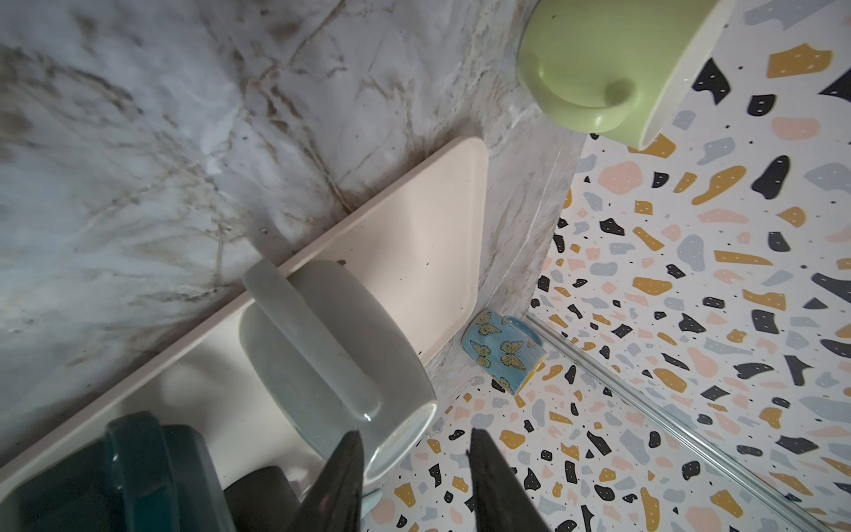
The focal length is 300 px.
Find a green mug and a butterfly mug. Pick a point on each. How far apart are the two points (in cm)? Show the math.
Green mug: at (610, 58), depth ≈ 17.6 cm
Butterfly mug: at (503, 346), depth ≈ 46.2 cm
Offset in the image plane ≈ 22.3 cm
Depth offset = 46.2 - 17.6 = 28.6 cm
Distance = √(offset in the image plane² + depth offset²) = √(22.3² + 28.6²) = 36.3 cm
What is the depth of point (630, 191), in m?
0.47
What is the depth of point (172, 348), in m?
0.14
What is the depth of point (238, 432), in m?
0.22
